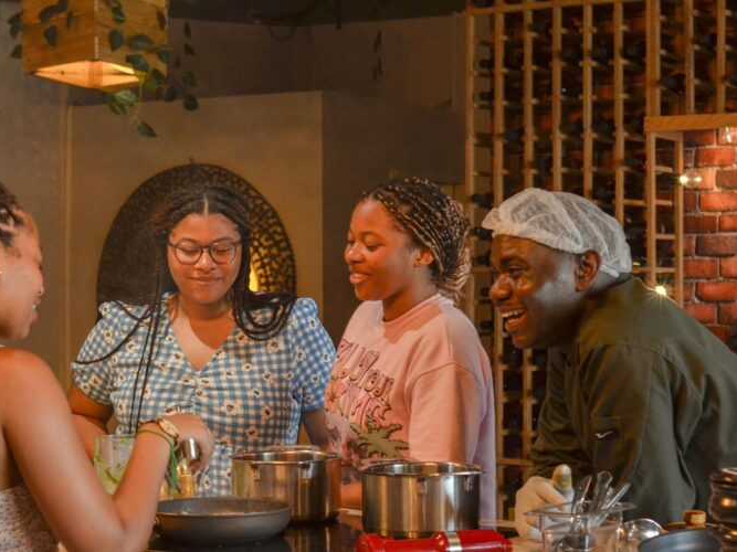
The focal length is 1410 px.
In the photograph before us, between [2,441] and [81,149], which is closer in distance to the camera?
[2,441]

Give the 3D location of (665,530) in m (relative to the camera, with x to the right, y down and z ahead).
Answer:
(0.45, 0.39, 2.15)

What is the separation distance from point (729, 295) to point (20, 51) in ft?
9.57

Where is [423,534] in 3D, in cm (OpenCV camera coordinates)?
(9, 43, 233)

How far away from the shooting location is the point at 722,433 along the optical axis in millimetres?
2518

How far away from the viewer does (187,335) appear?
10.9 ft

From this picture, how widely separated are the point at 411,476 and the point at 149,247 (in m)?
4.74

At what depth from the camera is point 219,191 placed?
132 inches

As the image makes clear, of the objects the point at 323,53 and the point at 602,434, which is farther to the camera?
the point at 323,53

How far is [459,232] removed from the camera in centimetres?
311

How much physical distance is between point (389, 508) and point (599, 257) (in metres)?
0.71

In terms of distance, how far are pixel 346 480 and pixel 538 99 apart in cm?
308

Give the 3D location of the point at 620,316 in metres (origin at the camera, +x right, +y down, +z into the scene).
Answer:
(0.46, 0.07, 2.61)

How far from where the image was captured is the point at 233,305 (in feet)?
11.0

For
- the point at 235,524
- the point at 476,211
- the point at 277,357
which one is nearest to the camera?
the point at 235,524

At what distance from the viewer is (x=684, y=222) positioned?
575 cm

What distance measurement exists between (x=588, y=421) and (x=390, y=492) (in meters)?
0.47

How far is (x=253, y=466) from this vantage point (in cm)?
260

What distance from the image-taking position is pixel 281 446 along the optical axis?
108 inches

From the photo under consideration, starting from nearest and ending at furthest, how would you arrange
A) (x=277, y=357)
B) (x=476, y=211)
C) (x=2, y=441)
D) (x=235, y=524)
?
(x=2, y=441) < (x=235, y=524) < (x=277, y=357) < (x=476, y=211)

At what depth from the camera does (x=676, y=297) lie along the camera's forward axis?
221 inches

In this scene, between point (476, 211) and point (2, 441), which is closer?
point (2, 441)

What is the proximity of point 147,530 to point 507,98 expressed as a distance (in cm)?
401
